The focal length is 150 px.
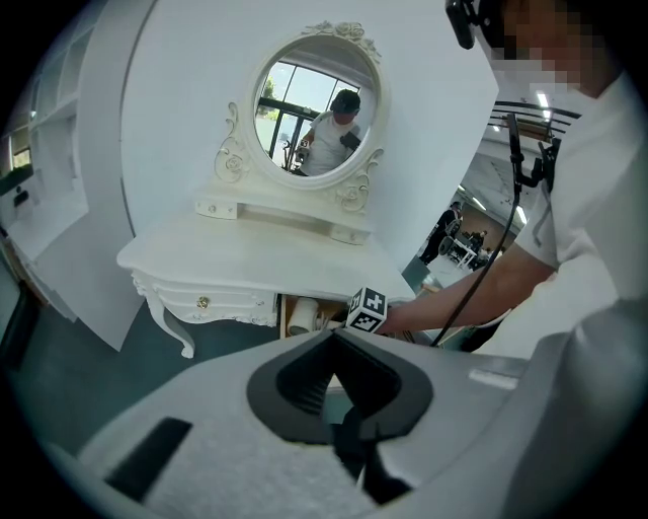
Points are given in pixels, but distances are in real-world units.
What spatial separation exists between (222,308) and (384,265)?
2.072 ft

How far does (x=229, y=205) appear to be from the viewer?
1.604 ft

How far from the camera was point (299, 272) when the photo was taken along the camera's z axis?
0.45 m

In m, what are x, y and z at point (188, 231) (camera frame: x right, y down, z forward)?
(-0.459, -0.090, 0.402)

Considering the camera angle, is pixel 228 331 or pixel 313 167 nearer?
pixel 313 167

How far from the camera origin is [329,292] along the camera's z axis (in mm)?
426

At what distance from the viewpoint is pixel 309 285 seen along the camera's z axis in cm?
42.0

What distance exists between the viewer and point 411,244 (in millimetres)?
965

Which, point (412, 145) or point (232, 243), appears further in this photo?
point (412, 145)

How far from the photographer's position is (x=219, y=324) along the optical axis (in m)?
0.88

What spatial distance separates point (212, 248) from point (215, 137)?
0.44m

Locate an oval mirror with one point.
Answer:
(316,102)

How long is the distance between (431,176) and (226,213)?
1000mm

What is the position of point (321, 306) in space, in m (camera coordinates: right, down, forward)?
(-0.017, 0.158, 0.487)

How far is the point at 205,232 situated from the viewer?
42.7 centimetres

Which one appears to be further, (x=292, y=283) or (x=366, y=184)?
(x=366, y=184)

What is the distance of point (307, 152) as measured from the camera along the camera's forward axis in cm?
55.3

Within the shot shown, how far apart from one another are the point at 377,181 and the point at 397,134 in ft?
0.78
